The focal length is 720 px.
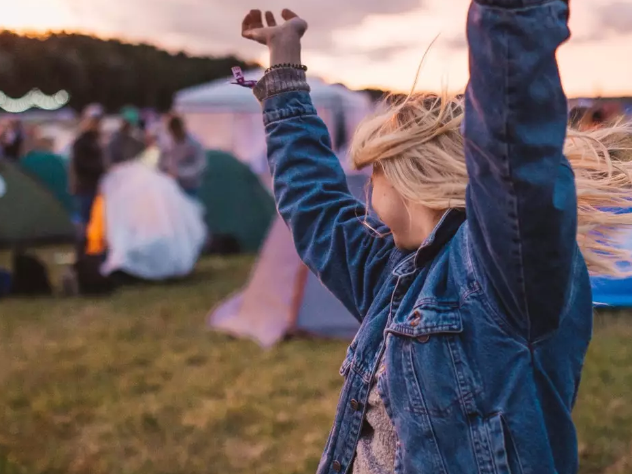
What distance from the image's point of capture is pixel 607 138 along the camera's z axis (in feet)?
5.40

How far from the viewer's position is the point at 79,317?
7218 millimetres

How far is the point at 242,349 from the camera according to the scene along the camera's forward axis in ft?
20.0

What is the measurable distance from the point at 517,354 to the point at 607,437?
3506mm

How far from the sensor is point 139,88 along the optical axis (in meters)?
78.7

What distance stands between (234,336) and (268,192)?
19.0ft

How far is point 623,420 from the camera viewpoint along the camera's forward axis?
4559 mm

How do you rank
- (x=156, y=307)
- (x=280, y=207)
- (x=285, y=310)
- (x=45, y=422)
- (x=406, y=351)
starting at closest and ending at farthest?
(x=406, y=351)
(x=280, y=207)
(x=45, y=422)
(x=285, y=310)
(x=156, y=307)

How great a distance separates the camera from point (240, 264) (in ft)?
32.3

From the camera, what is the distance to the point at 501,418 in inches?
49.3

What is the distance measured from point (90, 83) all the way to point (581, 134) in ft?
256

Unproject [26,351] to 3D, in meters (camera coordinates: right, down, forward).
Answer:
(-2.47, 0.97, 6.11)

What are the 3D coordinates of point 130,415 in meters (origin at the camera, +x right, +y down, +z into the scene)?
(-1.21, 1.16, 4.70)

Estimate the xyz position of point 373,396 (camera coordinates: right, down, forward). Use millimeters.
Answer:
(113, 317, 1462)

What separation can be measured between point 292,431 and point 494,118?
3719 millimetres

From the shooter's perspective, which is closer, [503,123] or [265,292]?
[503,123]

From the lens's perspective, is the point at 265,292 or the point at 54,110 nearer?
the point at 265,292

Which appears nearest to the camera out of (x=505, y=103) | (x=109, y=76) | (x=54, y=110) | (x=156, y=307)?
(x=505, y=103)

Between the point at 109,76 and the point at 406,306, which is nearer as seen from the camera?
the point at 406,306

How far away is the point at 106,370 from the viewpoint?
558 cm

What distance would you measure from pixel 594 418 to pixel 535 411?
3615mm

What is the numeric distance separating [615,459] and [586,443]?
19 cm

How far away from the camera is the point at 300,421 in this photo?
4613 millimetres
